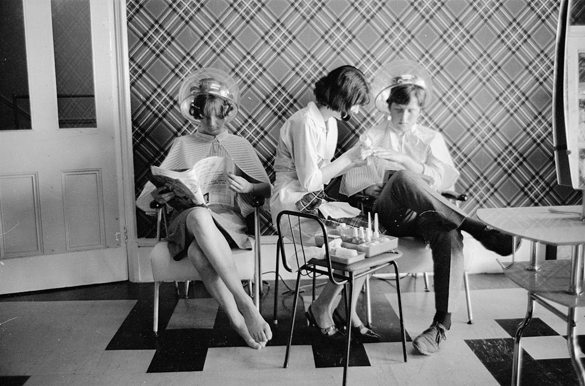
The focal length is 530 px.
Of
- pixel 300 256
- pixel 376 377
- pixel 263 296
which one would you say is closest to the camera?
pixel 376 377

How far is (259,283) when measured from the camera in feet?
8.84

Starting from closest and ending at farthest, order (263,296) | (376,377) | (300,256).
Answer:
(376,377) < (300,256) < (263,296)

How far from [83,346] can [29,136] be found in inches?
49.9

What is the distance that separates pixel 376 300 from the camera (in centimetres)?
286

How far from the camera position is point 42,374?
2094 millimetres

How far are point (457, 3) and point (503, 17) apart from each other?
0.94 feet

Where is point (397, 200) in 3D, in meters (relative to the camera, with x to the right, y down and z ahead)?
(0.48, 0.03, 2.39)

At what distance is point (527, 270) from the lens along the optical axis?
1.81 m

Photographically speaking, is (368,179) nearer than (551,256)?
Yes

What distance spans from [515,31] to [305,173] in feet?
5.63

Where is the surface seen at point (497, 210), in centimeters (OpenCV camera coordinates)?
(72, 6, 185)

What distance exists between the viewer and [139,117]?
3.10m

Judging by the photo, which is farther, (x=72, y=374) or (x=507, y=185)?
(x=507, y=185)

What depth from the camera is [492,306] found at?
9.04 feet

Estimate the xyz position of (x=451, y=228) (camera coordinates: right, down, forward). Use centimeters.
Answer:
(68, 15, 225)

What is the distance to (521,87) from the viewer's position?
10.5ft

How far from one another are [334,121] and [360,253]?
89 centimetres

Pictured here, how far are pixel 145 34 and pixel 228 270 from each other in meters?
1.53

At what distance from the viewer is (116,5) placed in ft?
9.76

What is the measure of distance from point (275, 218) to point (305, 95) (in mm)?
915

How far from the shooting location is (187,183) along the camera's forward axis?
234 cm
